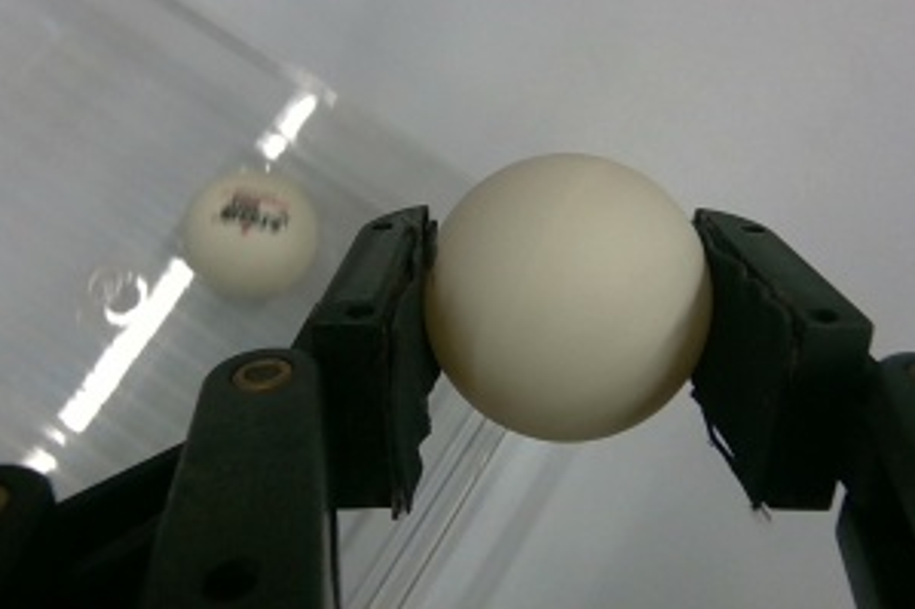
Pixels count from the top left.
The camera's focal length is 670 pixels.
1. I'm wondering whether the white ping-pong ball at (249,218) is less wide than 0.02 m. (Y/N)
N.
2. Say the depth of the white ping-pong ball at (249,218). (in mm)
189 mm.
